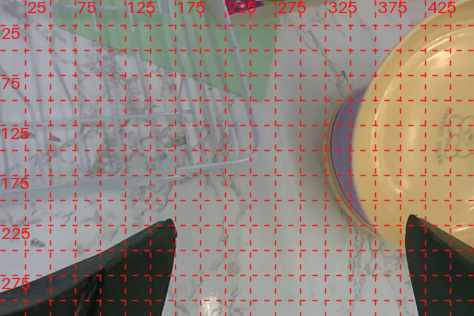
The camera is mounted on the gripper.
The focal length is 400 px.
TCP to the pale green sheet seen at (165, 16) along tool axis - 320 mm
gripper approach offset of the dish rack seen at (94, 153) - 162 mm
